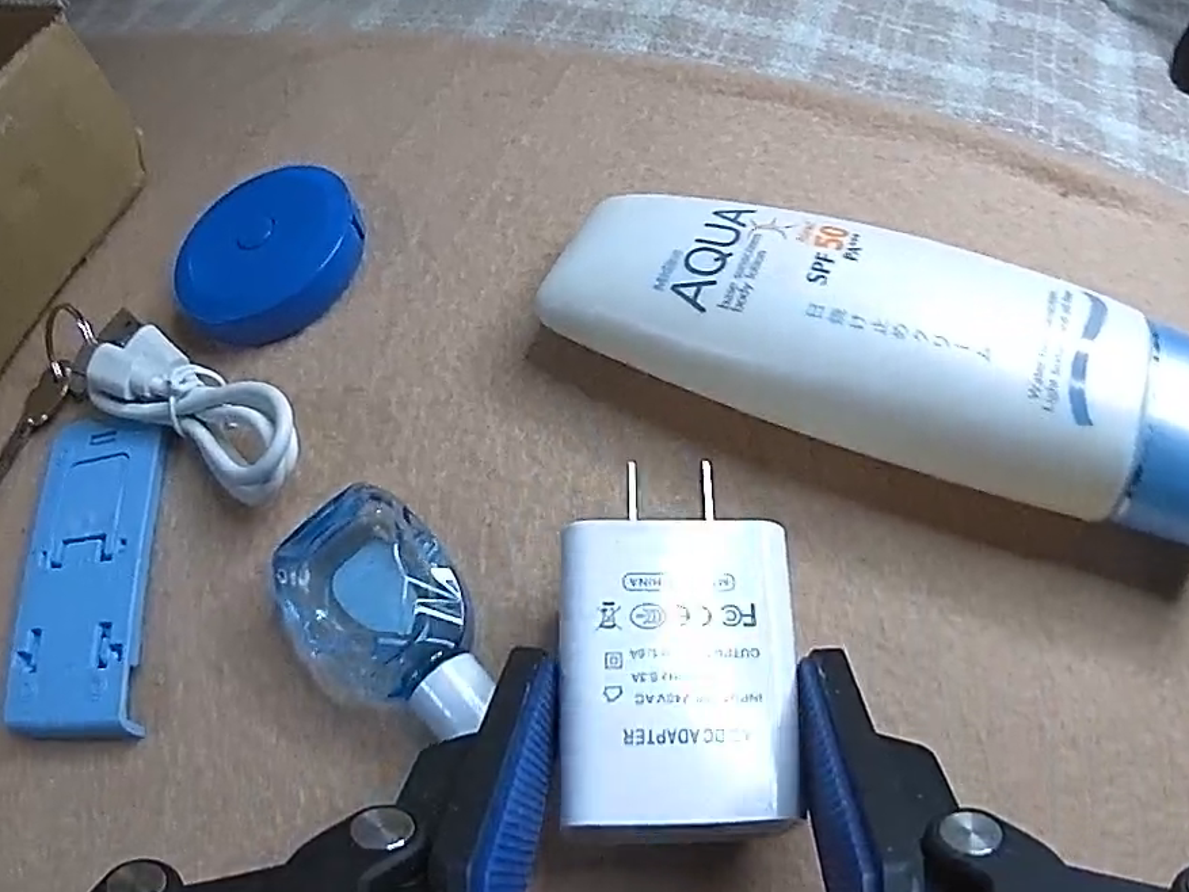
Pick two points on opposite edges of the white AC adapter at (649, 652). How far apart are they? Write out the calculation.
Physical span ≈ 3.4 cm
Edges: (556, 653), (796, 651)
Span in the image = sqrt((796 - 556)^2 + (653 - 651)^2) = 240 px
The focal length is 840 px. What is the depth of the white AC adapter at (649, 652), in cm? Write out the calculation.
Distance = focal length * physical span / span in the image = 840 * 3.4 / 240 = 11.9 cm
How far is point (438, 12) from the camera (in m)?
0.24
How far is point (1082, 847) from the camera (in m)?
0.12
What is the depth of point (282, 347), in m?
0.18
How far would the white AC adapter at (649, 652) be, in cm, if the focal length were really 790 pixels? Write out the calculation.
Distance = focal length * physical span / span in the image = 790 * 3.4 / 240 = 11.2 cm
